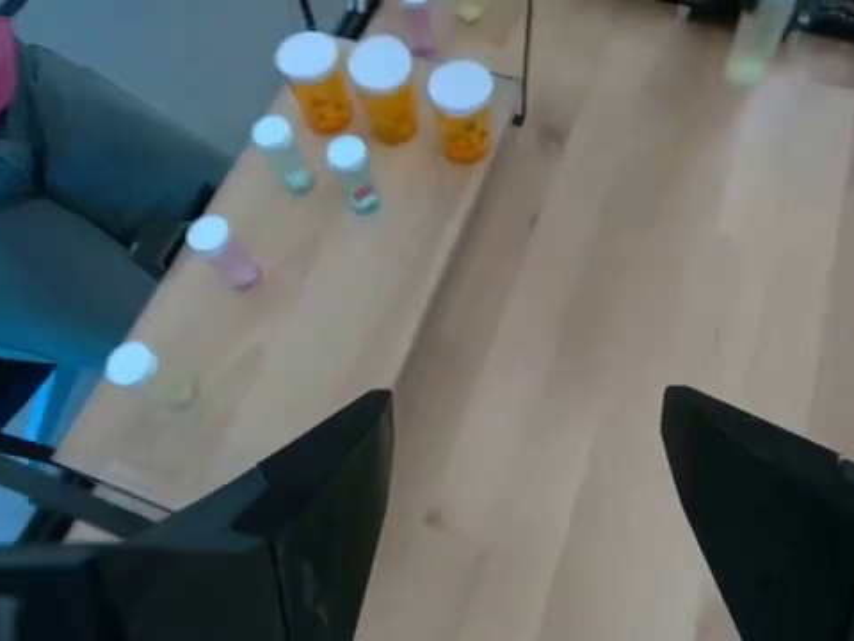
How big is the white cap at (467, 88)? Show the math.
Real span ~ 4.5 cm
Opposite edges: (427, 88), (491, 88)
Apparent span = 491 - 427 = 64 px
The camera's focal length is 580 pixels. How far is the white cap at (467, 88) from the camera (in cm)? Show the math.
Distance = focal length * real span / apparent span = 580 * 4.5 / 64 = 40.8 cm
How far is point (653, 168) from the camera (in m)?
0.503
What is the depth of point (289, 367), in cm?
39.8
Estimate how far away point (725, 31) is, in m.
0.561
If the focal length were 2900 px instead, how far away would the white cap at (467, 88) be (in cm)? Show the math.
Distance = focal length * real span / apparent span = 2900 * 4.5 / 64 = 203.9 cm
